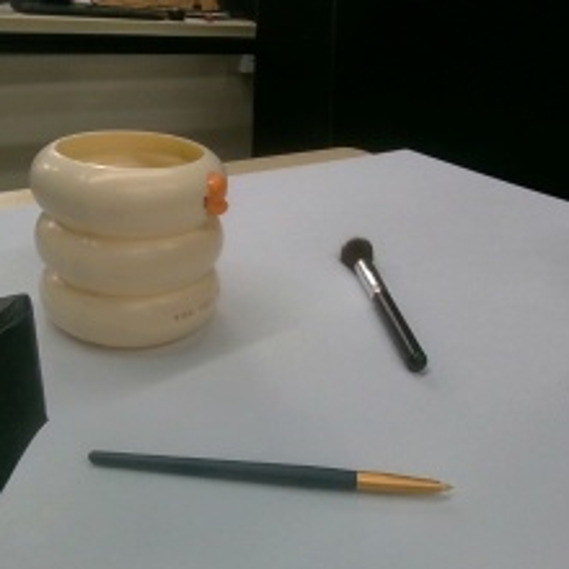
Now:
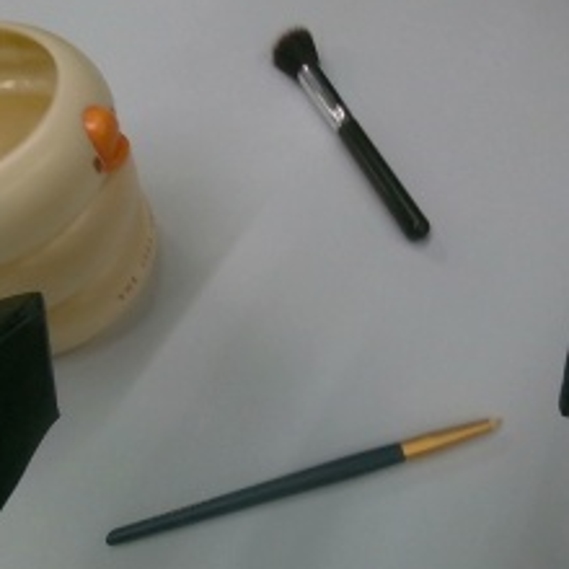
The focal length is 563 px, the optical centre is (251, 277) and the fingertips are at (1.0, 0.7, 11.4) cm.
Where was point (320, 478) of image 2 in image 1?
[279, 474]
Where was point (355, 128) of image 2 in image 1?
[387, 296]
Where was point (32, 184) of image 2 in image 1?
[164, 188]
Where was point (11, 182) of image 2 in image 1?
[153, 182]
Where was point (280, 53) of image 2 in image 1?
[346, 250]
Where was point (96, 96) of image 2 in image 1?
[220, 173]
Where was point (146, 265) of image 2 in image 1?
[203, 310]
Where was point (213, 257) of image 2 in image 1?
[251, 336]
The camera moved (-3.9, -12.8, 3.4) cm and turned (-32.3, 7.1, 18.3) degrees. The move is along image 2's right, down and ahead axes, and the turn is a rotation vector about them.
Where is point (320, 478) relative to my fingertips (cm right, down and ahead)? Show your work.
Same point in image 1: (279, 474)
Lens distortion: small
Corrected for the turn = (279, 474) rotated by (32.3, -7.1, -18.3) degrees = (217, 145)
Shift in y = 145 − 478 = -333 px
Pixels from centre = 145 − 277 = -132 px
Depth = (focal length × move down − pixels from centre × move ahead) / shift = (563 × (-12.8) − (-132) × 3.4) / (-333) = (-7206.4 − (-448.8)) / (-333) = -6757.6 / (-333) = 20.3 cm
Right of the camera = (x − centre x) × depth / focal length = (320 − 251) × 20.3 / 563 = 2.5 cm
Down from the camera = (y − centre y) × depth / focal length = (478 − 277) × 20.3 / 563 = 7.2 cm
From the fingertips = (right, down, depth) − fingertips = (2.5, 7.2, 20.3) − (1.0, 0.7, 11.4) = (1.5, 6.5, 8.9) cm
Between the fingers? no
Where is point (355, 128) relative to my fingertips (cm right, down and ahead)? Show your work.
Same point in image 1: (387, 296)
Lens distortion: small
Corrected for the turn = (387, 296) rotated by (32.3, -7.1, -18.3) degrees = (274, -86)
Shift in y = -86 − 128 = -214 px
Pixels from centre = -86 − 277 = -363 px
Depth = (focal length × move down − pixels from centre × move ahead) / shift = (563 × (-12.8) − (-363) × 3.4) / (-214) = (-7206.4 − (-1234.2)) / (-214) = -5972.2 / (-214) = 27.9 cm
Right of the camera = (x − centre x) × depth / focal length = (355 − 251) × 27.9 / 563 = 5.2 cm
Down from the camera = (y − centre y) × depth / focal length = (128 − 277) × 27.9 / 563 = -7.4 cm
From the fingertips = (right, down, depth) − fingertips = (5.2, -7.4, 27.9) − (1.0, 0.7, 11.4) = (4.2, -8.1, 16.5) cm
Between the fingers? no
